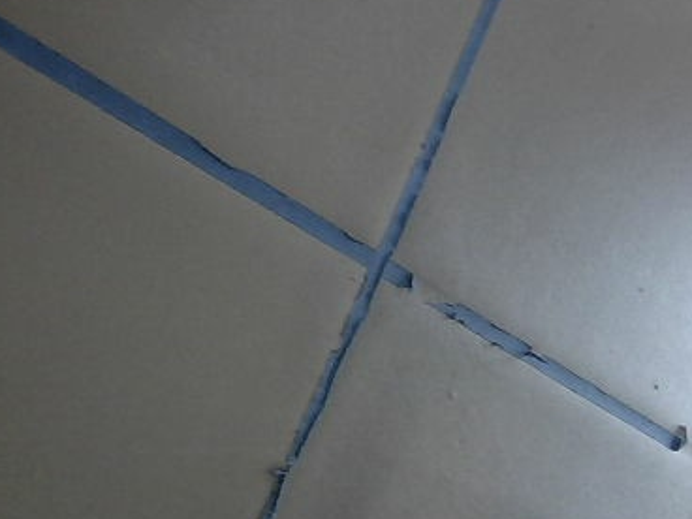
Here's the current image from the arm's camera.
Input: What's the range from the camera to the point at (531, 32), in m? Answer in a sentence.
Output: Judging by eye, the point at (531, 32) is 0.476 m from the camera.
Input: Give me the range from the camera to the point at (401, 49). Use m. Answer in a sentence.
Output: Along the camera's viewing axis, the point at (401, 49) is 0.427 m out.
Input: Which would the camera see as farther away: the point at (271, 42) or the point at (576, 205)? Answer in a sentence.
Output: Of the pair the point at (271, 42) and the point at (576, 205), the one farther out is the point at (576, 205).
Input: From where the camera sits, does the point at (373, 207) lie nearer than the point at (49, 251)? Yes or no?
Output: No
